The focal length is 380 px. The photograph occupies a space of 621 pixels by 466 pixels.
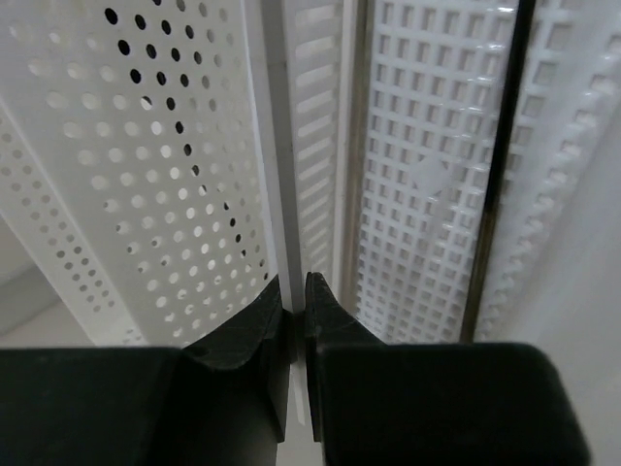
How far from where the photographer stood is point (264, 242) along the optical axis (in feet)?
0.61

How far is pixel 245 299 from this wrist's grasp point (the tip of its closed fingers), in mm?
49

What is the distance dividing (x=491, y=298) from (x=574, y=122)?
77 mm

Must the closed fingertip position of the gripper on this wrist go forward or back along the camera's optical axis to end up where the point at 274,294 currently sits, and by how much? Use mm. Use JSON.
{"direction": "back", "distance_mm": 34}

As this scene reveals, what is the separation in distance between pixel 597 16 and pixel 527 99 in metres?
0.02

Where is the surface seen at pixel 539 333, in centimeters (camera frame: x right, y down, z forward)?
(9.5, 4.0, 15.7)

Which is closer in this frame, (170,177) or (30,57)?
(30,57)

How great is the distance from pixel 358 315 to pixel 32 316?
1.536 feet

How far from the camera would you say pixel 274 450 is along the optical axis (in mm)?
80

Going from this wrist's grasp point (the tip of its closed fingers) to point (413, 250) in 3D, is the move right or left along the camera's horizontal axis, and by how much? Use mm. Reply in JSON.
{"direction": "right", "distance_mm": 51}

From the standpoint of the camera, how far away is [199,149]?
149 mm

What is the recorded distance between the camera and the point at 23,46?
3.95 inches

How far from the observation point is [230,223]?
0.17 metres

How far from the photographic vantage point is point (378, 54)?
131 millimetres

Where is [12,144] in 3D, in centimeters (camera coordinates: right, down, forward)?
(-15.6, -4.9, 19.4)

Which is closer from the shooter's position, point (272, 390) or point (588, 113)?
point (272, 390)

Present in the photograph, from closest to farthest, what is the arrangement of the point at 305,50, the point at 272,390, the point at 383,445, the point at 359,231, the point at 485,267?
the point at 383,445 → the point at 272,390 → the point at 305,50 → the point at 485,267 → the point at 359,231

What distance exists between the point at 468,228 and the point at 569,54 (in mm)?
66

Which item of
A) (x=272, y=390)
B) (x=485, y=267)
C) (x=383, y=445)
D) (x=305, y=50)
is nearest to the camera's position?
(x=383, y=445)

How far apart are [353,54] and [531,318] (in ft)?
0.41

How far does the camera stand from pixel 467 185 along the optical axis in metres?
0.14

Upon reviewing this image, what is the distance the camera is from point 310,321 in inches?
3.71

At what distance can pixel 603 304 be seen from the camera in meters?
0.14

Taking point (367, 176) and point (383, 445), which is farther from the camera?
point (367, 176)

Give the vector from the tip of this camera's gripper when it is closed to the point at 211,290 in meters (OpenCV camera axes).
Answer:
(-0.040, 0.007, 0.021)

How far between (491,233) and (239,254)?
0.11m

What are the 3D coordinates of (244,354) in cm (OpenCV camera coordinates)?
(-1.3, 2.2, 7.1)
